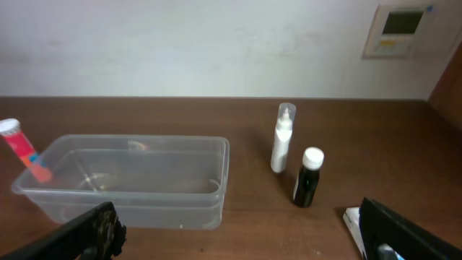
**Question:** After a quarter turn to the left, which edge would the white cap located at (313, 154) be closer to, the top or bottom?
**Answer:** top

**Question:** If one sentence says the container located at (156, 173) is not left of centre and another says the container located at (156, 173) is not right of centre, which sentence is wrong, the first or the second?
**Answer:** the first

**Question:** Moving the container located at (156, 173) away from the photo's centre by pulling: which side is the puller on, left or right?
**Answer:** left

